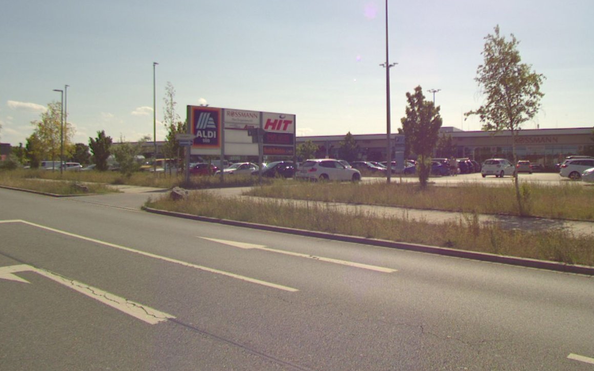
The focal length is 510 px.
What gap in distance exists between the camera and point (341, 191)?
72.5 ft

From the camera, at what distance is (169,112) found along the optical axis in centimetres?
3314

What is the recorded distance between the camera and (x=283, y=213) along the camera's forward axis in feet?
45.4

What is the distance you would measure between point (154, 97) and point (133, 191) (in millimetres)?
21809

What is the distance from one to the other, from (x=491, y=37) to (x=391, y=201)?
609 centimetres

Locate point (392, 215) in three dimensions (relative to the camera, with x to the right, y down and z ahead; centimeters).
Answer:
(274, 84, 1450)

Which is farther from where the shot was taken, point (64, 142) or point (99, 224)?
point (64, 142)

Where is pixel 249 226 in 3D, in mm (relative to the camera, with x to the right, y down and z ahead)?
(-1117, 952, 12476)

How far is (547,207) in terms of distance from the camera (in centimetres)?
1374

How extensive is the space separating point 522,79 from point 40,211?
1577 cm

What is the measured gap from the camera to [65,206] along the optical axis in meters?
19.8

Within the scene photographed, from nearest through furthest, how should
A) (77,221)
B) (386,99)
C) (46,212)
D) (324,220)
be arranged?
(324,220), (77,221), (46,212), (386,99)

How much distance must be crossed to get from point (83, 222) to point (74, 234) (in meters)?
2.65

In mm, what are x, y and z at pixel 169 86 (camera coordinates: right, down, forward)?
(-8314, -6371, 33882)

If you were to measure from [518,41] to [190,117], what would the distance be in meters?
19.5

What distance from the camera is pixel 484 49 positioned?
15.6 m

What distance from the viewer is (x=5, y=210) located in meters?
17.6

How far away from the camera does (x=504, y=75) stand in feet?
49.6

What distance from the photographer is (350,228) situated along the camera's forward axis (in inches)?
441

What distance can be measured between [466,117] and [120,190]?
826 inches

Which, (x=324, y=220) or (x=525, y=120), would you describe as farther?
(x=525, y=120)

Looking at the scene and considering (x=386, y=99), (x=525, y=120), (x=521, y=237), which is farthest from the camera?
(x=386, y=99)

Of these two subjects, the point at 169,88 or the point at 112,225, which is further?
the point at 169,88
